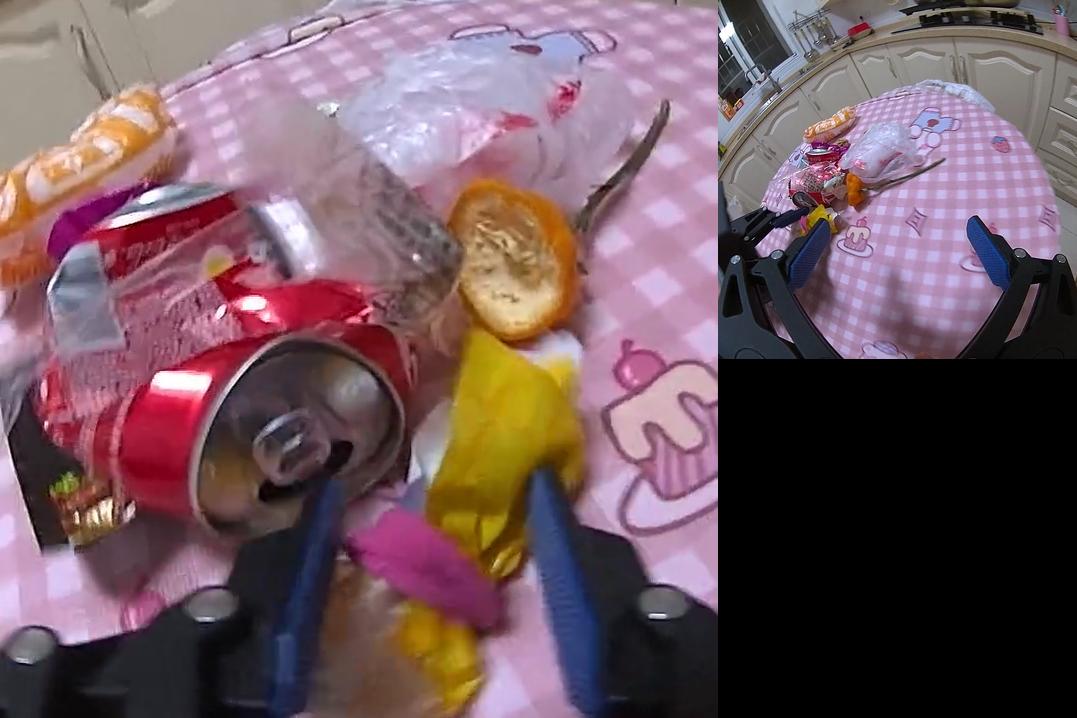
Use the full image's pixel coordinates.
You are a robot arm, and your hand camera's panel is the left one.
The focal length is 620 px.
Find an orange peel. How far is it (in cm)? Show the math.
Position in the image: (517, 261)
Edge pixels: (505, 181), (533, 340)
Size in the image = sqrt((533 - 505)^2 + (340 - 181)^2) = 161 px
True size: about 4.3 cm
Distance = focal length * true size / size in the image = 620 * 4.3 / 161 = 16.6 cm
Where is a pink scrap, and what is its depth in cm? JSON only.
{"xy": [420, 569], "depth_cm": 10.3}
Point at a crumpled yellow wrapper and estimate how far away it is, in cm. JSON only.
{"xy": [501, 451], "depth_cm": 11.2}
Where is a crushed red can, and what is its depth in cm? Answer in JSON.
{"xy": [248, 421], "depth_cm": 11.4}
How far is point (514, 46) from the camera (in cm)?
28.9
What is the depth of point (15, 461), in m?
0.148
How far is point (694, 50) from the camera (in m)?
0.266
